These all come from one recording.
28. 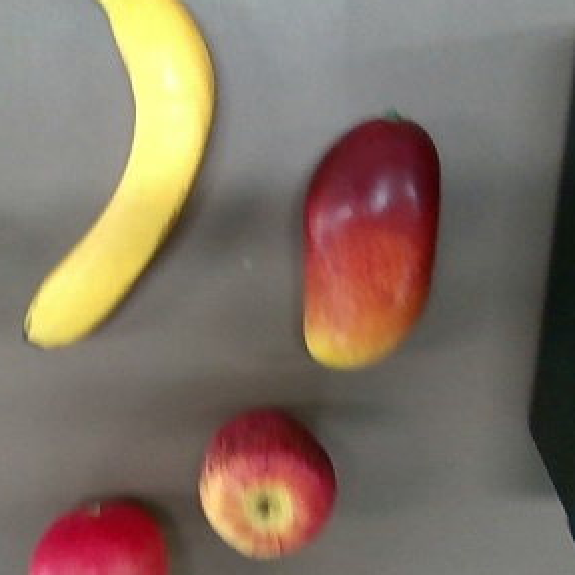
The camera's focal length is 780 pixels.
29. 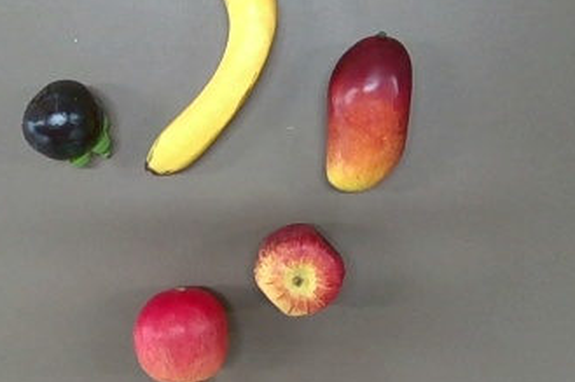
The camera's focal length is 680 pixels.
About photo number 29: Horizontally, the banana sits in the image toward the left.
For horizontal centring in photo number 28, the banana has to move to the right.
